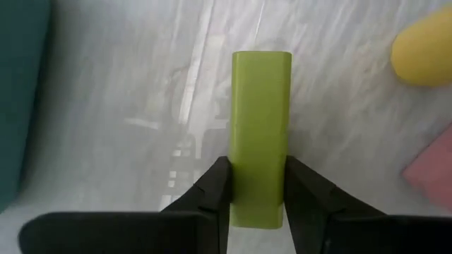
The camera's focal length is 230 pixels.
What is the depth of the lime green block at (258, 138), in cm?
9.1
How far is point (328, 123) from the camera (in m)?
0.113
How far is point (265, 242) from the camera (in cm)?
12.1
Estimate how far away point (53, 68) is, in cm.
12.1
